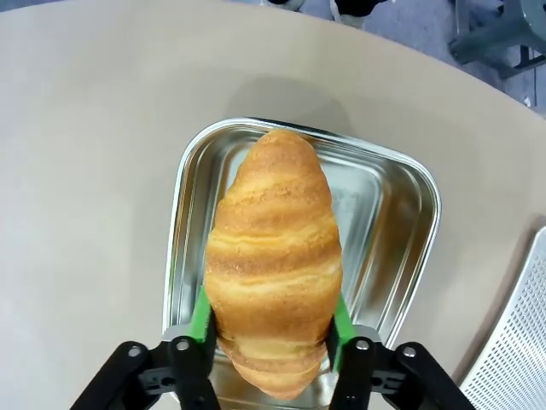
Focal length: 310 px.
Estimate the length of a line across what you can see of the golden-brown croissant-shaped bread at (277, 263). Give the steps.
Real span: about 5.6 cm
Edge pixels: (207, 246), (341, 279)
Apparent span = sqrt((341 - 207)^2 + (279 - 246)^2) = 138 px
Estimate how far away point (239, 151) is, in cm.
18.2
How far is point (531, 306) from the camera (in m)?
0.213
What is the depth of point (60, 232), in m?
0.202
